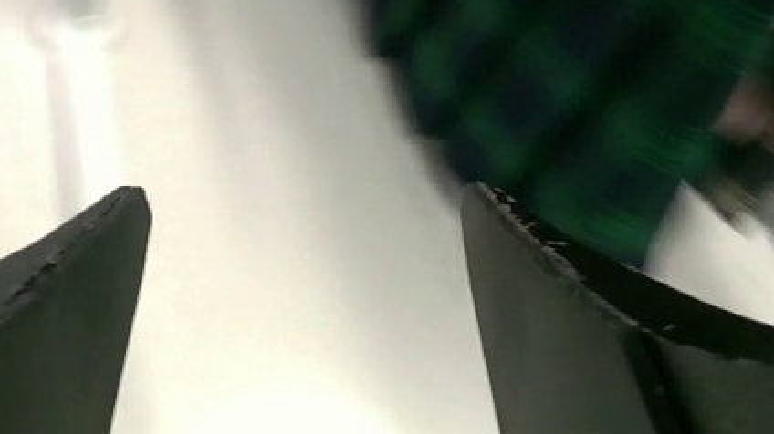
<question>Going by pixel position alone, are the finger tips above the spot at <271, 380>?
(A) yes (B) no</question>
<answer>A</answer>
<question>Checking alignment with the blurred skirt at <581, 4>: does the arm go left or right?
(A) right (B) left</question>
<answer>A</answer>
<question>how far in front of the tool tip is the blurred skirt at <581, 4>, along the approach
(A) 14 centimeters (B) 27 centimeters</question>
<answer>B</answer>
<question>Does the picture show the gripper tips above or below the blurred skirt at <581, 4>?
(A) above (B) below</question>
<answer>B</answer>
